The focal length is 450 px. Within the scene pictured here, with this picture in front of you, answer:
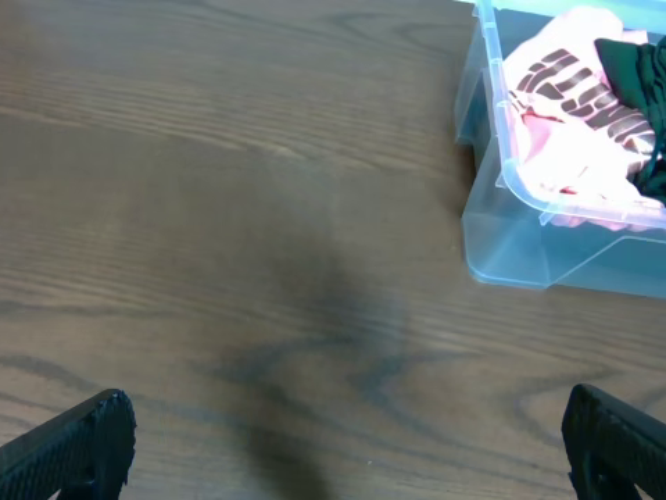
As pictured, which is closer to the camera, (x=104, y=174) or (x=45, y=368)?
(x=45, y=368)

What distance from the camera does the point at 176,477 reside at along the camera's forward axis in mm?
293

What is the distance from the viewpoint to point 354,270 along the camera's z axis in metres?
0.388

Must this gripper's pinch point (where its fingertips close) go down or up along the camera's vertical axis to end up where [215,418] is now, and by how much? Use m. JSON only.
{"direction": "down", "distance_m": 0.084}

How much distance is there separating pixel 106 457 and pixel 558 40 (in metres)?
0.422

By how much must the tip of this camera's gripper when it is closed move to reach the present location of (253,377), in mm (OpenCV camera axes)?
(-59, 59, 237)

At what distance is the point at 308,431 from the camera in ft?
1.035

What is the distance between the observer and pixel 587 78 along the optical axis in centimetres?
35.0

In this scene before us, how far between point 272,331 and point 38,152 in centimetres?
28.6

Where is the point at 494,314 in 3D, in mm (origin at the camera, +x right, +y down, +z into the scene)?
(137, 55, 379)

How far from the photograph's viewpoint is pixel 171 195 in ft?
1.349

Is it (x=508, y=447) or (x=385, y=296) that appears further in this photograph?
(x=385, y=296)

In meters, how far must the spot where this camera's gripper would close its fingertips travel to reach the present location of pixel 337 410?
0.244

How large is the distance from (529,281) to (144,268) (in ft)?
1.068

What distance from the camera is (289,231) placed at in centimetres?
40.3

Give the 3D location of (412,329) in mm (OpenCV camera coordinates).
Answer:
(65, 64, 364)

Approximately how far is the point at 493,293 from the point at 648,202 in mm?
136

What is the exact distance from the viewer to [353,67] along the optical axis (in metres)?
0.536

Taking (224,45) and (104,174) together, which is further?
(224,45)

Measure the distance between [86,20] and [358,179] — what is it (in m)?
0.391

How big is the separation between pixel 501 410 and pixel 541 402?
0.034 metres

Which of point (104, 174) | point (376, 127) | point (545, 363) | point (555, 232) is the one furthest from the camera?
point (376, 127)

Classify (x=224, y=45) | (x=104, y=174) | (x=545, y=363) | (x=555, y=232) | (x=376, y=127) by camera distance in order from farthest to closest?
(x=224, y=45) > (x=376, y=127) > (x=104, y=174) > (x=545, y=363) > (x=555, y=232)

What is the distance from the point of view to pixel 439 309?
37.6cm

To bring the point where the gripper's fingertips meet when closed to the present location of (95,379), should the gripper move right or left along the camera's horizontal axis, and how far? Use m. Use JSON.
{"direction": "left", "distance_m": 0.169}

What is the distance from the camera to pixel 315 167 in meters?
0.446

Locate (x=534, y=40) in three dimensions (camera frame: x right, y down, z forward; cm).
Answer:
(17.0, -17.6, 37.5)
